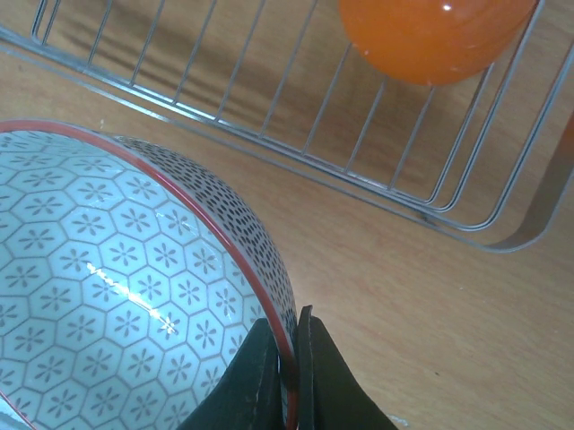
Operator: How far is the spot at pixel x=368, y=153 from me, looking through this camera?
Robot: About 251 millimeters from the camera.
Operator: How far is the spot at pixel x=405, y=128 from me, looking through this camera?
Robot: About 249 millimeters from the camera.
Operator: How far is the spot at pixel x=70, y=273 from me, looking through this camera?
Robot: About 134 millimeters from the camera.
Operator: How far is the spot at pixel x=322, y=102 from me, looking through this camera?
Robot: About 249 millimeters from the camera.
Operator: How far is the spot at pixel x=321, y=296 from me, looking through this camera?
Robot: About 257 millimeters from the camera.
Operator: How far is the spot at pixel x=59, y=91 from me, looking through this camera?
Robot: About 249 millimeters from the camera.
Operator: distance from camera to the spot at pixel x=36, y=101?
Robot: About 249 millimeters from the camera.
